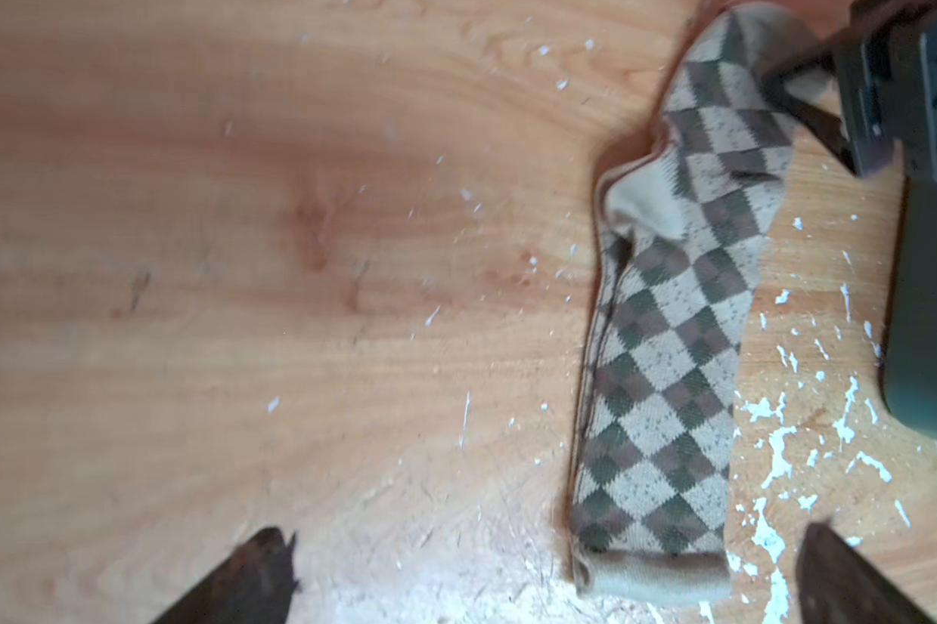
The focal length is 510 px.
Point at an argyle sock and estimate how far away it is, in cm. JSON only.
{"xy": [684, 206], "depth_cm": 26.4}
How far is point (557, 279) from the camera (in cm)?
24.1
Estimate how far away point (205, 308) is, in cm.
18.5
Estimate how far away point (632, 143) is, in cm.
26.6
